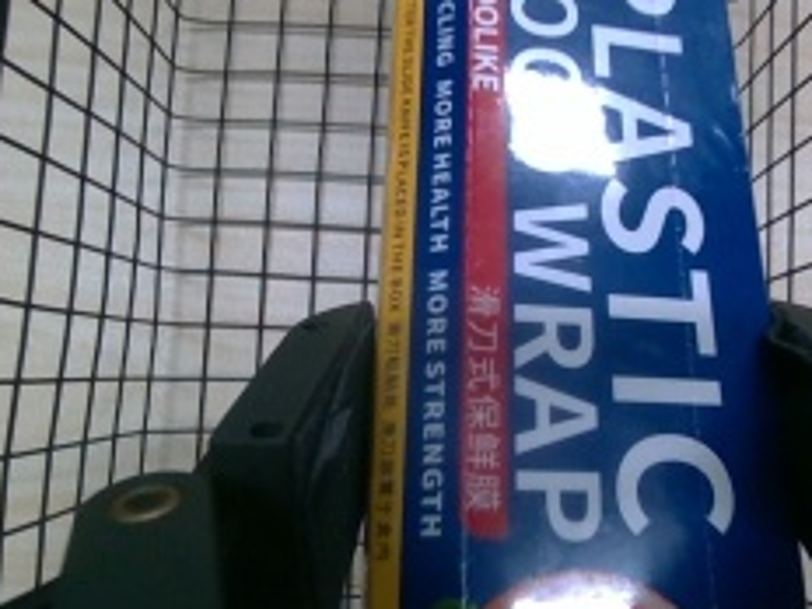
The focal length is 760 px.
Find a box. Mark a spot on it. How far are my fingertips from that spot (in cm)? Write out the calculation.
Where the fingertips would meet: pixel (558, 362), depth ≈ 11.4 cm
Box: pixel (582, 547), depth ≈ 7.4 cm
Forward = object depth - fingertip depth = 7.4 - 11.4 = -4.0 cm
Right of the fingertips ≈ -0.1 cm
Down from the fingertips ≈ 1.5 cm
Distance = √(forward² + right² + down²) = √((-4.0)² + (-0.1)² + 1.5²) = 4.3 cm
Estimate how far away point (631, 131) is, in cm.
9.3
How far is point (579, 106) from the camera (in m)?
0.093
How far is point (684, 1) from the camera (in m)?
0.102
